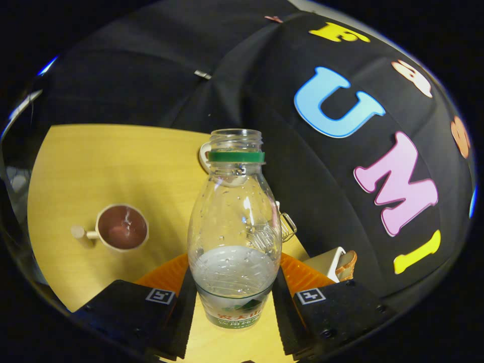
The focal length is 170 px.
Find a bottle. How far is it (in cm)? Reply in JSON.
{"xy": [234, 226], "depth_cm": 8.7}
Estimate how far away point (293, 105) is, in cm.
55.1
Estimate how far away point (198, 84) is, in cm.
80.2
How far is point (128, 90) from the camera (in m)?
0.59
